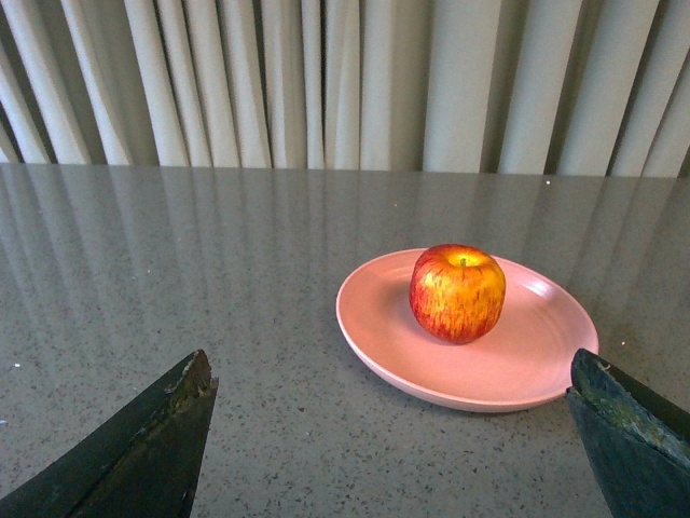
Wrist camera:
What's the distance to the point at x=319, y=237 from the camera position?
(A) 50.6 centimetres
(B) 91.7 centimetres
(A)
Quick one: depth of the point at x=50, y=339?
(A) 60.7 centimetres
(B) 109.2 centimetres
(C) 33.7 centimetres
(C)
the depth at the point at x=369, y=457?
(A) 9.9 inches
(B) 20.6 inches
(A)
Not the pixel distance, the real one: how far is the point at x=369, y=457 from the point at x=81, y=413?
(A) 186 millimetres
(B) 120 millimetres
(A)
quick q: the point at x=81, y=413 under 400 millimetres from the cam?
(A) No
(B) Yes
(B)
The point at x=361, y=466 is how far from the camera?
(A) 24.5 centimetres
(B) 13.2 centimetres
(A)
